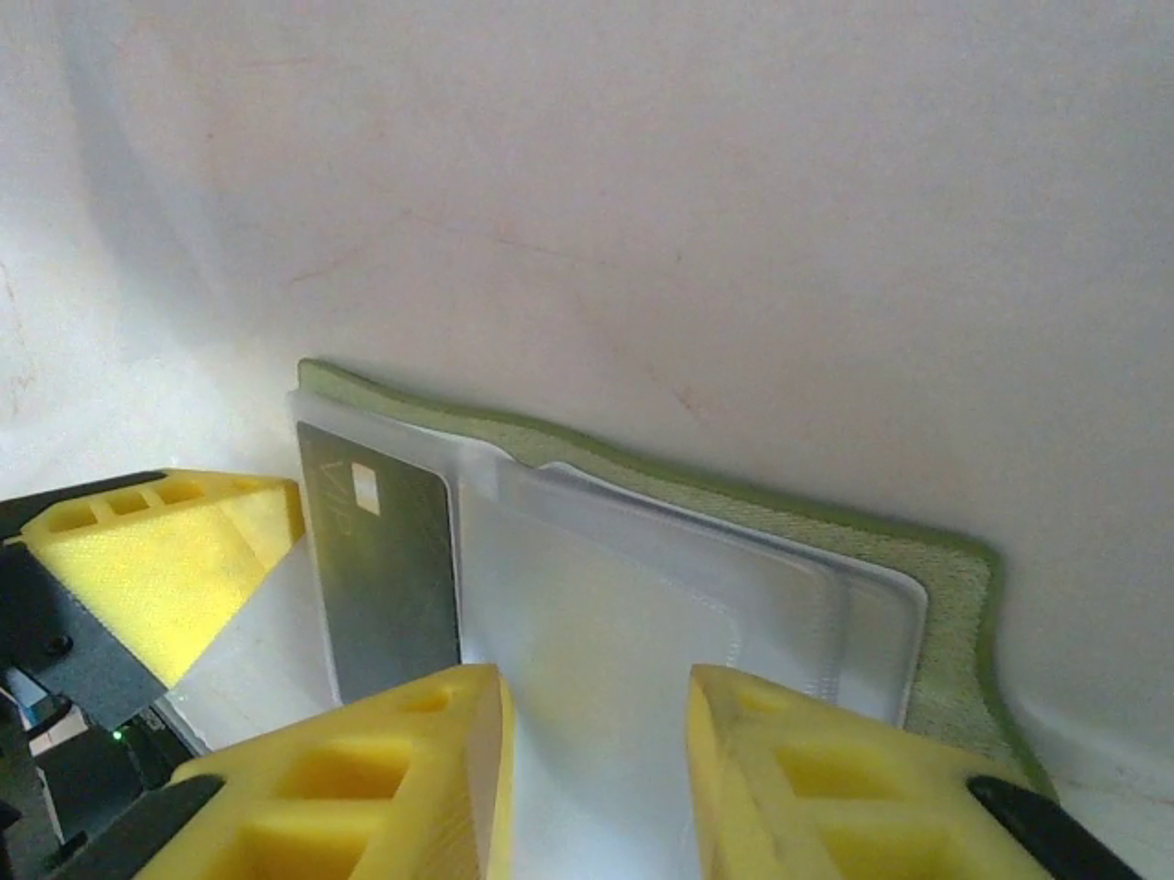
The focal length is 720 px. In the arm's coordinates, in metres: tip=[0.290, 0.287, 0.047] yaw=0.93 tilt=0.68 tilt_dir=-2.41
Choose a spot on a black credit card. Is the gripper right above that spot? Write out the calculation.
Black credit card: at (376, 508)
Going straight down, the gripper lands at: (713, 597)
Offset right in the picture ≈ -0.080 m
Offset up in the picture ≈ -0.005 m (as if seen from straight overhead; perspective puts the point's pixel above the landing spot)
Picture right, in the arm's axes = (cos(yaw), sin(yaw)) = (cos(0.93), sin(0.93)) = (0.598, 0.802)
Picture up, in the arm's axes = (-sin(yaw), cos(yaw)) = (-0.802, 0.598)
Move = offset right * picture right + offset up * picture up = -0.080 * (0.598, 0.802) + (-0.005) * (-0.802, 0.598) = (-0.044, -0.067) m
Goal = tip + move = (0.290, 0.287) + (-0.044, -0.067) = (0.246, 0.220) m
Distance to move = sqrt((-0.044)^2 + (-0.067)^2) = 0.080 m
Lined up (within 0.02 m)? 0.080 >= 0.02, so no
